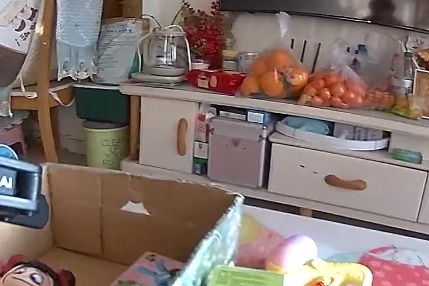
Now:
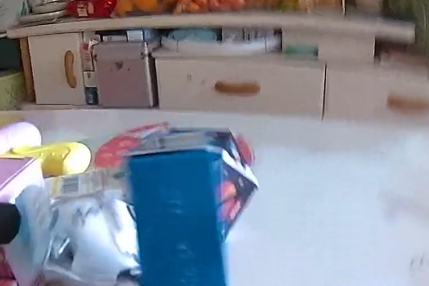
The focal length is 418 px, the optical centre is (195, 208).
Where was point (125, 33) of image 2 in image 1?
[244, 112]
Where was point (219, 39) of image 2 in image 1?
[331, 132]
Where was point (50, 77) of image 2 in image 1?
[159, 140]
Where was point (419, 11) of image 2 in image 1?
out of view
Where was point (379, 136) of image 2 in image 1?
out of view
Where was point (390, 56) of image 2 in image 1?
out of view
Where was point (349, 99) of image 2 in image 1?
out of view
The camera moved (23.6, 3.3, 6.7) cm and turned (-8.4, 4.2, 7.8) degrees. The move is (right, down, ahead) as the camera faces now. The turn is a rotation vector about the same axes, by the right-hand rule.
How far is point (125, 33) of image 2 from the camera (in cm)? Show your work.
In image 1: (244, 112)
Lens distortion: too large to triangulate
Estimated depth ~ 126.4 cm
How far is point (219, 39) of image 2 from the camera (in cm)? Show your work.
In image 1: (331, 132)
Lens distortion: too large to triangulate
Estimated depth ~ 122.3 cm
